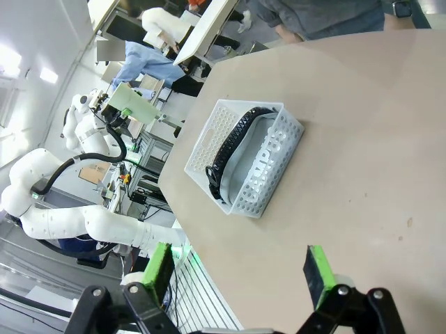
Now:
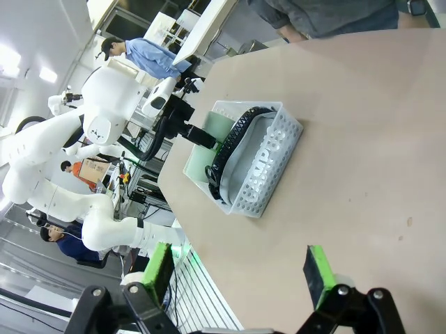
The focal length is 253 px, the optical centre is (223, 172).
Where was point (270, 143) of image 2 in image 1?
[271, 144]
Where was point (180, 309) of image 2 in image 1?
[181, 309]
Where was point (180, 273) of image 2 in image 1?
[180, 274]
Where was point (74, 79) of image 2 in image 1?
[74, 80]
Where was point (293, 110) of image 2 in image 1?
[294, 111]
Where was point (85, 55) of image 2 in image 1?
[85, 56]
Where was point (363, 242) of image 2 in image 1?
[363, 242]
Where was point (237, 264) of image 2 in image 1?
[237, 265]
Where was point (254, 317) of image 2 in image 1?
[254, 317]
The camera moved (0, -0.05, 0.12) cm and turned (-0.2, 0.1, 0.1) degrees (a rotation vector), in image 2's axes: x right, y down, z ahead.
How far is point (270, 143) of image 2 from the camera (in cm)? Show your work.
Same point in image 1: (271, 144)
Lens distortion: small
Without the rotation = (271, 144) rotated by (0.2, -0.1, -0.1) degrees = (271, 143)
Parallax in x = 271 - 270 = 1 px, too small to triangulate
Depth by eye ≈ 42.3 cm
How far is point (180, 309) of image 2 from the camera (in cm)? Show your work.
Same point in image 1: (181, 309)
Lens distortion: too large to triangulate
Depth by eye ≈ 80.1 cm
